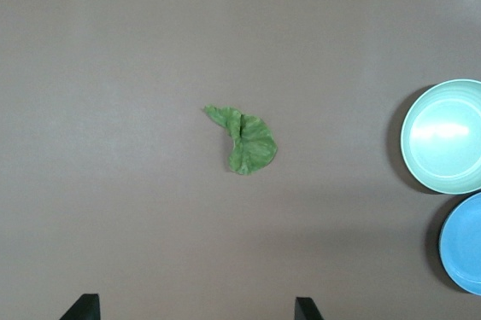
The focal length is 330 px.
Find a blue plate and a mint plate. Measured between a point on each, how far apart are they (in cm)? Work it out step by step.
Blue plate: pixel (467, 244), depth ≈ 59.7 cm
Mint plate: pixel (447, 136), depth ≈ 57.8 cm
Offset across the image ≈ 19.9 cm
Depth offset = 59.7 - 57.8 = 1.9 cm
Total distance = √(offset across the image² + depth offset²) = √(19.9² + 1.9²) = 20.0 cm
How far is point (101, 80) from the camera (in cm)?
59.1
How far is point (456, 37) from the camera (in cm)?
57.5
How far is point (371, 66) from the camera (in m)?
0.582
